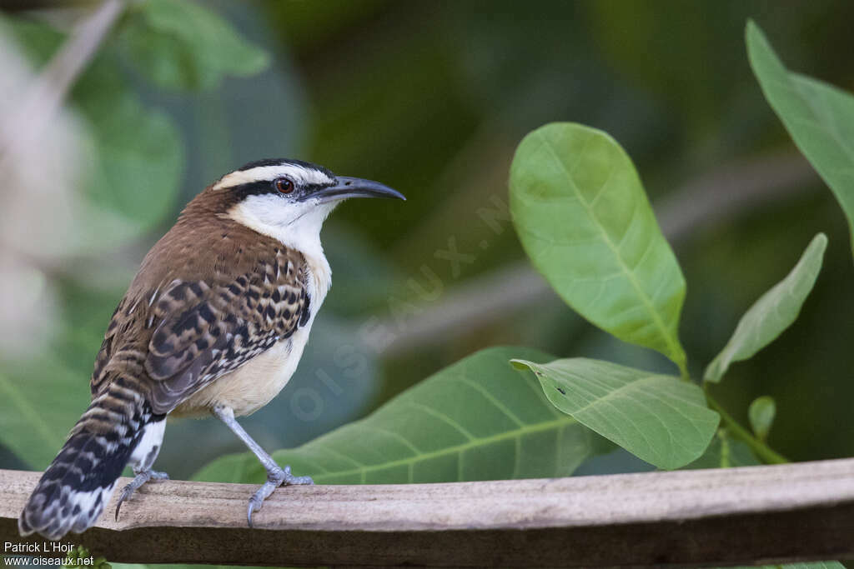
The bird @ column 203, row 332 lies at roughly 16.6 inches from the camera.
The distance between the lens and the spot at column 247, row 396 is 17.2 inches.
The distance separating the green leaf @ column 441, row 432 and the bird @ column 203, row 332 is roughly 3.2 inches.
